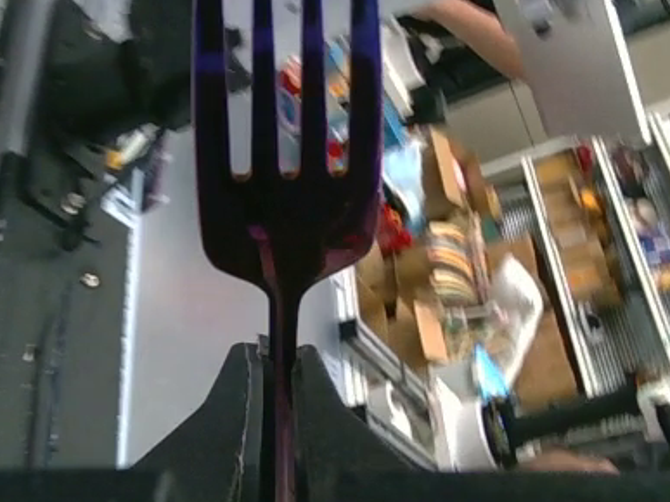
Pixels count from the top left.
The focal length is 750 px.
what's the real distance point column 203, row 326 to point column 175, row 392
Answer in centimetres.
8.2 centimetres
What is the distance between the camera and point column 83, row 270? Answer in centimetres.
49.3 centimetres
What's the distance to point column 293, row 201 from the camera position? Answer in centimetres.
11.4 centimetres
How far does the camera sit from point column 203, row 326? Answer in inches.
24.5 inches
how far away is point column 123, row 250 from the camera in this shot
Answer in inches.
21.4 inches
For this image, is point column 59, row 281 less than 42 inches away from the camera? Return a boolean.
true
